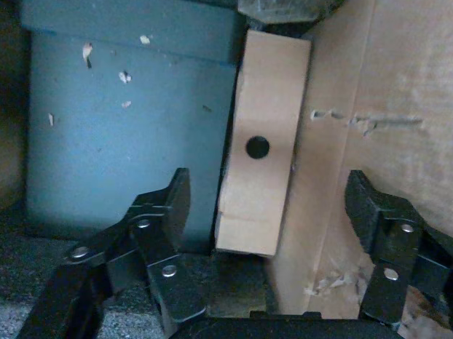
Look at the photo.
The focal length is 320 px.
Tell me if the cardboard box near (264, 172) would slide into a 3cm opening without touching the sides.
no
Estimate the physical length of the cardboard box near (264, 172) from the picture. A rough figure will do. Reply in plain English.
Estimated 17cm.
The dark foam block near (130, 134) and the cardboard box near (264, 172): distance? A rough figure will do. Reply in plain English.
approx 12cm
